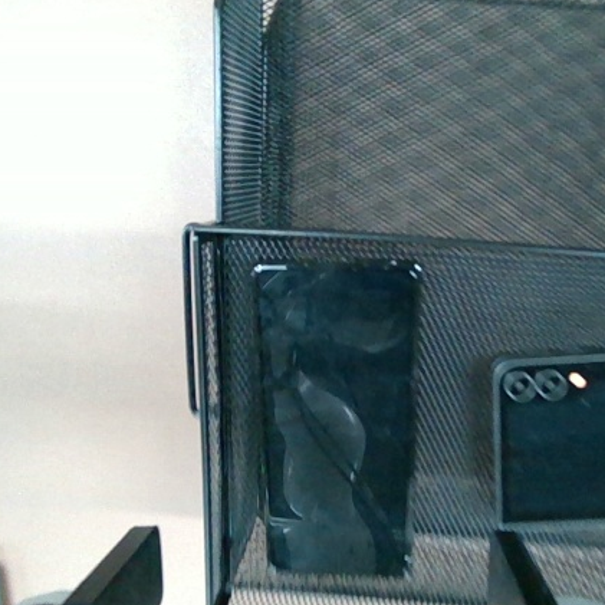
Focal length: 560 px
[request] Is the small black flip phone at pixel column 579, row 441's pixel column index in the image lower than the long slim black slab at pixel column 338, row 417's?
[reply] No
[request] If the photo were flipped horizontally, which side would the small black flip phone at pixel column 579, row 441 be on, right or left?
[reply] Left
